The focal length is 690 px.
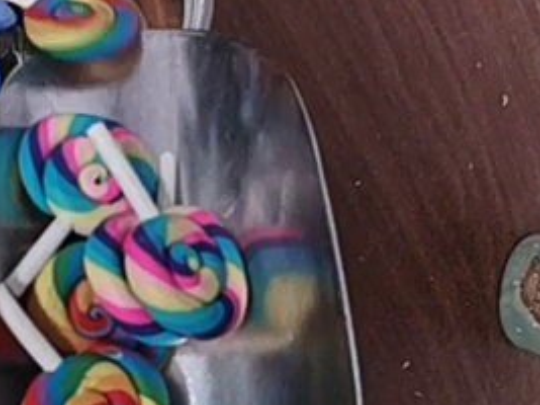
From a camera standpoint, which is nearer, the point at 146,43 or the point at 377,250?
the point at 146,43

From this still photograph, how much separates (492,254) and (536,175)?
0.07m

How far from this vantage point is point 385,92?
1.152ft

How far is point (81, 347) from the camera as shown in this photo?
10.4 cm

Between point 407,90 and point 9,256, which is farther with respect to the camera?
point 407,90

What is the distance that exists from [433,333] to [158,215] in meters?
0.30

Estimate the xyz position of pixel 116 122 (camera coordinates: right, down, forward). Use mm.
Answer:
(-27, -15, 121)

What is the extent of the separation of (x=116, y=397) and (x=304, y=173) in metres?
0.05

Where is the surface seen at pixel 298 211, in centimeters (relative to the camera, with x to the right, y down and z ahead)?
(0.5, 0.1, 11.4)

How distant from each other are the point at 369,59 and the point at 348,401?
27.0 centimetres

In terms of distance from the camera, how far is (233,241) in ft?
0.37

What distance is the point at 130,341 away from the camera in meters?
0.11

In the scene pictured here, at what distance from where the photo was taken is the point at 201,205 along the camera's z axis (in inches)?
4.61

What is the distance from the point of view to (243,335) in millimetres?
108

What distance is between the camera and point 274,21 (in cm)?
30.9

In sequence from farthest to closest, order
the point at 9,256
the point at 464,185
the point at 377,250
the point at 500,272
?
1. the point at 500,272
2. the point at 464,185
3. the point at 377,250
4. the point at 9,256

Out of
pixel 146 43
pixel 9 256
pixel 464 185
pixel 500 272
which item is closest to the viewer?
pixel 9 256

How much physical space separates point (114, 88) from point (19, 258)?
0.121 feet

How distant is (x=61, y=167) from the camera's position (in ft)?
0.37

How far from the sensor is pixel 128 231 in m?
0.11

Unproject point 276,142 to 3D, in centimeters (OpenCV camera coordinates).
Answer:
(0.1, -1.0, 11.9)

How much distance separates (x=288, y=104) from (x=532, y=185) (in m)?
0.36

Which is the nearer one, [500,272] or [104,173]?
[104,173]
